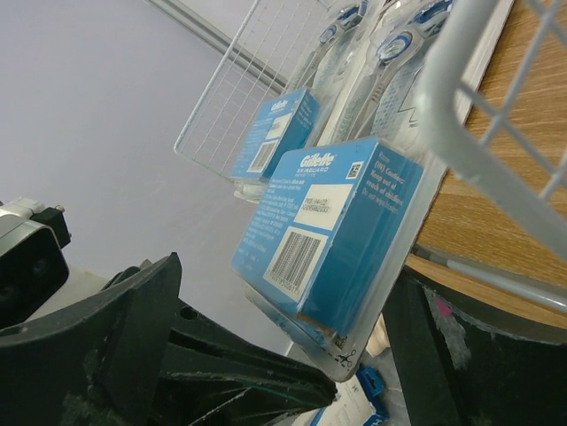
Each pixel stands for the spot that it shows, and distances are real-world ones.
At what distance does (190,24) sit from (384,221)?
29.00 inches

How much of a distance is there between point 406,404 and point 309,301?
0.047 metres

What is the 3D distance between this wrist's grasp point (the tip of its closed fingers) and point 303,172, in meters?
0.046

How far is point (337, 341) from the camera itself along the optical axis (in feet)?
0.395

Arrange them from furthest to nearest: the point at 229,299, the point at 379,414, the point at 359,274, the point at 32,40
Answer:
the point at 229,299 → the point at 32,40 → the point at 379,414 → the point at 359,274

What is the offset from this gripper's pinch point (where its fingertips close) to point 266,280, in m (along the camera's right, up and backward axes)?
(-0.005, -0.008, 0.000)

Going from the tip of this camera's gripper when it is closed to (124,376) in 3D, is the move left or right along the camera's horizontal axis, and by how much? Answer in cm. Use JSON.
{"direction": "left", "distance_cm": 4.2}

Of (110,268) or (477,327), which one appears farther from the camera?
(110,268)

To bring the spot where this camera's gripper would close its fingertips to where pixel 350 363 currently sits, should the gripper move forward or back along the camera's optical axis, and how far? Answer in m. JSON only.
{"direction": "back", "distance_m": 0.032}

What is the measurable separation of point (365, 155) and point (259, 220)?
0.076m

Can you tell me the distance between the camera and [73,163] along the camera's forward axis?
0.694m

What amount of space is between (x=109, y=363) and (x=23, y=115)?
0.752 m

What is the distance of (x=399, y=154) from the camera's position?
0.411ft

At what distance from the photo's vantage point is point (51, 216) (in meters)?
0.169

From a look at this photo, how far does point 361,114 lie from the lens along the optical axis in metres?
0.192

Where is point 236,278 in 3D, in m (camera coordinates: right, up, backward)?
(-0.111, -0.160, -0.862)

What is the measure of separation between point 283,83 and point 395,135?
69.5 cm

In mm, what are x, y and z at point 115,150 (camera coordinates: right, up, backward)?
(-346, 131, -717)

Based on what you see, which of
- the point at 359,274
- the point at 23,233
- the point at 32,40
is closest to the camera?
the point at 359,274

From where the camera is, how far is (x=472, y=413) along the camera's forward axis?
0.249ft

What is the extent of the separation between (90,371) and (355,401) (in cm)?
59.6

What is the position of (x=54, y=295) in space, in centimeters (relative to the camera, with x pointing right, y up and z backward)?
(-11.9, -4.3, -18.0)

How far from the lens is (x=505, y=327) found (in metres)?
0.072

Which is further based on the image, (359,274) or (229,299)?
(229,299)

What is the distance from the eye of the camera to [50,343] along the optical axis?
0.217 ft

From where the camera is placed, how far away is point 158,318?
122mm

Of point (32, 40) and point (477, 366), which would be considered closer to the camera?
point (477, 366)
